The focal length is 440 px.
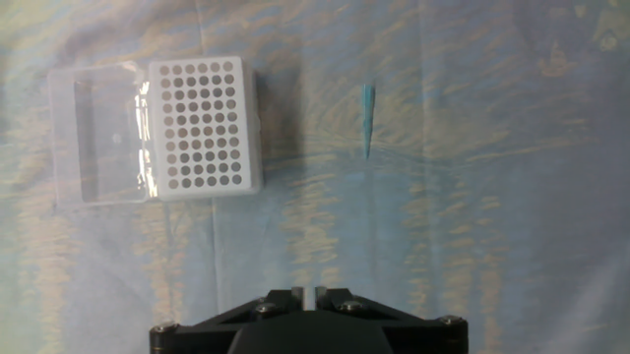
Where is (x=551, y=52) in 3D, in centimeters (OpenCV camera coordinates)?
(22.3, -11.5, 42.6)

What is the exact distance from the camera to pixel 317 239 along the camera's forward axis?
426 mm

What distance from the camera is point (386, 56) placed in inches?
16.77

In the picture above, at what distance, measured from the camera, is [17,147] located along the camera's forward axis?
1.396 ft

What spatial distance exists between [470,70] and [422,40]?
0.053m

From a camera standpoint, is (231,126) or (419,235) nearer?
(231,126)

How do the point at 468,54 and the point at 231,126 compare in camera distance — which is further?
the point at 468,54

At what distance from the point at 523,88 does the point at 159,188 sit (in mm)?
344

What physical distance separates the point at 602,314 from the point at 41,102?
0.570 meters

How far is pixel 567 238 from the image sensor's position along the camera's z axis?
1.394ft

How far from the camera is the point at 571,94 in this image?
16.76 inches

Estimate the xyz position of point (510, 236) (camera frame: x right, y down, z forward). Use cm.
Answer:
(18.3, 6.0, 42.5)

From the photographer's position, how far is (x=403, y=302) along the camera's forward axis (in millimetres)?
425

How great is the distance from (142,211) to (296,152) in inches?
6.22

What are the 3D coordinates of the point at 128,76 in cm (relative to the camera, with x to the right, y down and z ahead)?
(-18.0, -9.2, 42.5)

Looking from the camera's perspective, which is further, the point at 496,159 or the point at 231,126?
the point at 496,159

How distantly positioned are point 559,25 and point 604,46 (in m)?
0.048

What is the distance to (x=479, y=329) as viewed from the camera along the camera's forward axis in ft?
1.394

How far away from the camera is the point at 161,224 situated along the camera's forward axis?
427 mm

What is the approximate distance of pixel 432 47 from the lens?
16.77 inches

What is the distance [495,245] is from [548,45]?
19.7cm
